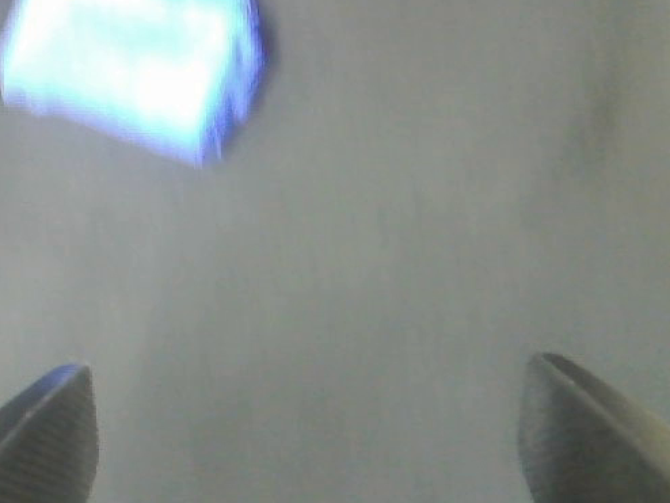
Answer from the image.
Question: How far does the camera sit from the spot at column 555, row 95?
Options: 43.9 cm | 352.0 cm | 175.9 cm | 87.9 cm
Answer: 43.9 cm

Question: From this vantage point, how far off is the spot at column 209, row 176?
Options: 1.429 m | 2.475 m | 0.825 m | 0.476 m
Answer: 0.476 m

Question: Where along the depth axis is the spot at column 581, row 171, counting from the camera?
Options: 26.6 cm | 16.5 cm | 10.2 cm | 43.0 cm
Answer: 43.0 cm

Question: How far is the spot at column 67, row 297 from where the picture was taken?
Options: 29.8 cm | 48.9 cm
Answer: 48.9 cm

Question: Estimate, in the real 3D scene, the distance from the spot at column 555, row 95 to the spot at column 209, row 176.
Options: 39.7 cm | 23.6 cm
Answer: 23.6 cm

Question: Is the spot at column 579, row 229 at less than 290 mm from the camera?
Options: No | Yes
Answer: No

